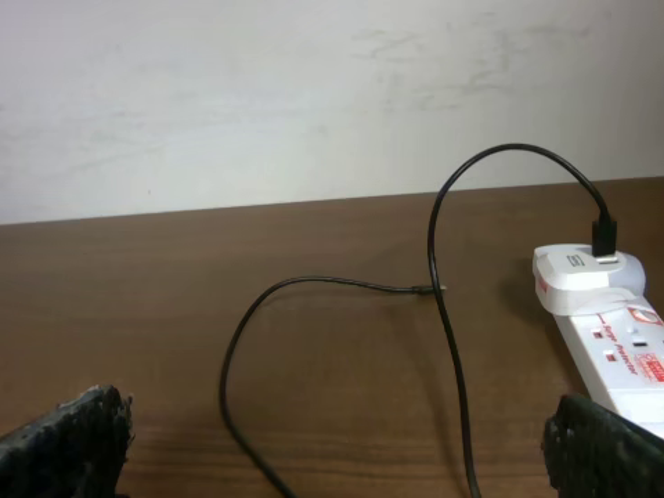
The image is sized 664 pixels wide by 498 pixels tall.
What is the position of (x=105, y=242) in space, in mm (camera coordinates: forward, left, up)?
(609, 304, 8)

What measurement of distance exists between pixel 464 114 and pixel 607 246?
0.292m

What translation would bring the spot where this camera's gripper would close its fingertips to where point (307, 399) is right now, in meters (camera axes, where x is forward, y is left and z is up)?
(0.230, 0.019, -0.074)

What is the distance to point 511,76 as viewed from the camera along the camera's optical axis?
53.3cm

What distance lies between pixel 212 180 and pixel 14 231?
0.322m

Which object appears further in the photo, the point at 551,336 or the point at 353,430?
the point at 551,336

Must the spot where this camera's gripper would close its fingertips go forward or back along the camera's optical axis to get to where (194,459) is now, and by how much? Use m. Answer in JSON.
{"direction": "forward", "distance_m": 0.198}

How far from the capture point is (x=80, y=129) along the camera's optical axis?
0.626 m

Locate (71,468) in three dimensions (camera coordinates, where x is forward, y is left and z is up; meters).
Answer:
(0.078, 0.045, -0.038)

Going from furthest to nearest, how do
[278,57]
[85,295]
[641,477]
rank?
[278,57]
[85,295]
[641,477]

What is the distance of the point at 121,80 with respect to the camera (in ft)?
1.927

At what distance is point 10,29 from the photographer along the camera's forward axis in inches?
22.51

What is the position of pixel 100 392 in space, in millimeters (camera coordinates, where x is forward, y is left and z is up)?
(88, 45, -28)

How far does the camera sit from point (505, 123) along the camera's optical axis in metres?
0.561

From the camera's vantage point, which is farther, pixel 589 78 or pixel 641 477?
pixel 589 78

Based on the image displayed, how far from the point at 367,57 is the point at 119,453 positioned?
53.1 centimetres

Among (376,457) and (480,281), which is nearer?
(376,457)

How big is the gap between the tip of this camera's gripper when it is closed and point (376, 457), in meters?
0.207

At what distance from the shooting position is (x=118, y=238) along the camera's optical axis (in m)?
0.613

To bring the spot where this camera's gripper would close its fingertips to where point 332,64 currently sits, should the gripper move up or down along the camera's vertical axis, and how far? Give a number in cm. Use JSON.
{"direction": "up", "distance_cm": 26.1}

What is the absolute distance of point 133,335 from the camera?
0.420m

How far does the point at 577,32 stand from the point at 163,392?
566 mm

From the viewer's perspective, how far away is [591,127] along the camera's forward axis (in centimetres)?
55.1

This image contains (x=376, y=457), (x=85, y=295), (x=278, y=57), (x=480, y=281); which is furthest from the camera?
(x=278, y=57)

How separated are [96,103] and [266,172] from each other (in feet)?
0.799

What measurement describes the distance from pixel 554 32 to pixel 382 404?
0.461 metres

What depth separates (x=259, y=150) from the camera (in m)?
0.612
